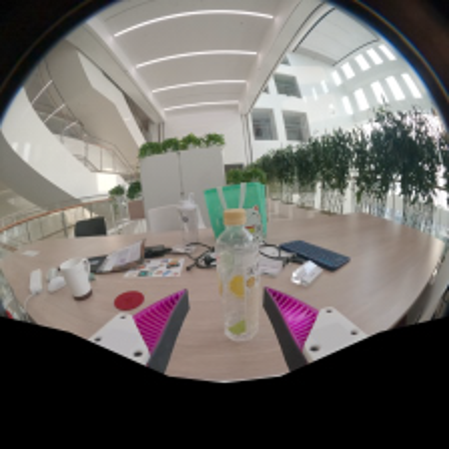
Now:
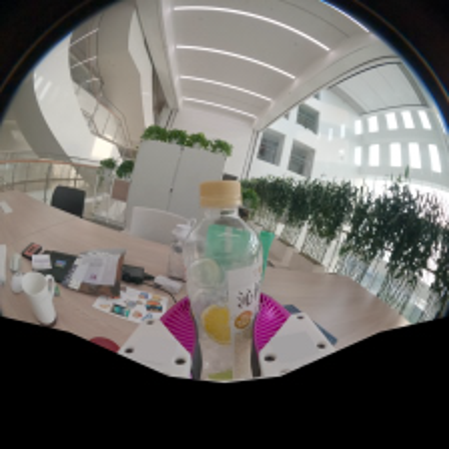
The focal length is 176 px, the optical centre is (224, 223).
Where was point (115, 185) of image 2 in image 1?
[130, 207]
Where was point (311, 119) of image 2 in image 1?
[290, 85]
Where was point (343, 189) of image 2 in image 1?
[338, 137]
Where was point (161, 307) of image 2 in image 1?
[179, 263]
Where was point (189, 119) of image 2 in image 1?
[177, 126]
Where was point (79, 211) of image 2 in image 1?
[103, 231]
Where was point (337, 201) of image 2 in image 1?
[336, 150]
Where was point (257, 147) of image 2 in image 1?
[251, 129]
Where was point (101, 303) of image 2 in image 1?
[130, 274]
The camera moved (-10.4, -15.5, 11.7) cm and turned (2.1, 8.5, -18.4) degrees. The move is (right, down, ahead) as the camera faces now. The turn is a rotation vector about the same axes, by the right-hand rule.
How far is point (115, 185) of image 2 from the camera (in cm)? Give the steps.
Same point in image 1: (130, 207)
Lens distortion: too large to triangulate
Estimated depth ≈ 272.8 cm
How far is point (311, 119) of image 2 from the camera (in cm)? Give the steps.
Same point in image 1: (290, 85)
Lens distortion: too large to triangulate
Estimated depth ≈ 544.1 cm
